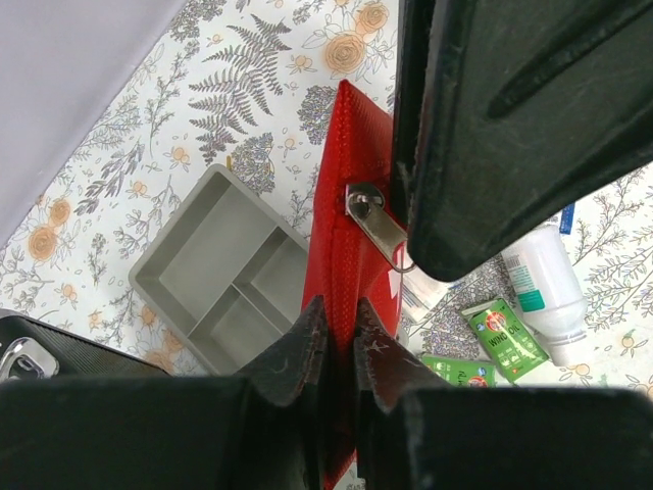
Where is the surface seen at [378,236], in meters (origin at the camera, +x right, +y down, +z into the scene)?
(0.013, -0.002, 0.108)

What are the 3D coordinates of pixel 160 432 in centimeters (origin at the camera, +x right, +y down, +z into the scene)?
(-1.2, 1.3, 3.2)

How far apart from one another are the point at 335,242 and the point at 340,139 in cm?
2.8

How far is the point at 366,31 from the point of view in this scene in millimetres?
408

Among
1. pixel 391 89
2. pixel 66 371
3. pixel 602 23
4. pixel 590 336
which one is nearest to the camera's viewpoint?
pixel 602 23

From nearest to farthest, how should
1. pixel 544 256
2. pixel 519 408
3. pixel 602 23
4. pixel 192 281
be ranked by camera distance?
pixel 519 408 → pixel 602 23 → pixel 544 256 → pixel 192 281

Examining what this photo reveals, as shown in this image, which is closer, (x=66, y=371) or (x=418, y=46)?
(x=418, y=46)

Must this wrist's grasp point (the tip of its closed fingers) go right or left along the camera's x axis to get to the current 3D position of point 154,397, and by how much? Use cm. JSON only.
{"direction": "left", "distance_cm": 1.8}

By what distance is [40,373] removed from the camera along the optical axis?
187 millimetres

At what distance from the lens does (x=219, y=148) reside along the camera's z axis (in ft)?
1.456

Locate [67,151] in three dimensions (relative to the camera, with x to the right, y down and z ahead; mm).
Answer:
(-290, -105, 504)

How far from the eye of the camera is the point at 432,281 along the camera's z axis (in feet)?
1.180

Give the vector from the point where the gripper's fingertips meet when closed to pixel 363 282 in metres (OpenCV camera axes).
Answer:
(0.005, -0.010, -0.029)

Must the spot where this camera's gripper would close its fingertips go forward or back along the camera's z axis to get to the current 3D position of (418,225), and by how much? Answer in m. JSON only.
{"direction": "back", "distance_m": 0.063}

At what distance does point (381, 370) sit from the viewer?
82mm

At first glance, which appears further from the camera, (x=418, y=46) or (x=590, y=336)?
(x=590, y=336)

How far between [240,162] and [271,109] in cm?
6.0

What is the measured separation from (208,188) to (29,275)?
0.847 ft

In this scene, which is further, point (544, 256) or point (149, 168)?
point (149, 168)

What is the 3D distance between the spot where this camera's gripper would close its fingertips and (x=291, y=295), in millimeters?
262

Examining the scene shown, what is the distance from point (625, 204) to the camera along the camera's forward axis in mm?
330

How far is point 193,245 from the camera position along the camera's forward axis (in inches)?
17.41

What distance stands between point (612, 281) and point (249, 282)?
0.307 meters

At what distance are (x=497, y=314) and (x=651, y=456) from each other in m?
0.326

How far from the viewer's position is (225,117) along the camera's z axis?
0.445m

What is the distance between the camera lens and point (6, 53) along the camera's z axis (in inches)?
15.72

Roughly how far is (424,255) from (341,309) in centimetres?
3.1
